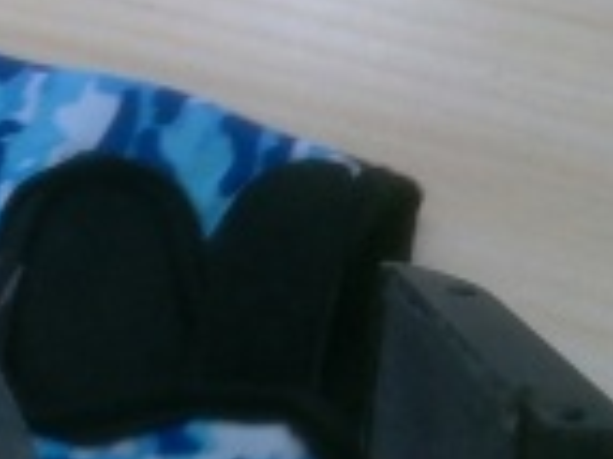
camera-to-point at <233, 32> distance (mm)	204
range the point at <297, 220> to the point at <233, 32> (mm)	61
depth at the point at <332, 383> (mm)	147
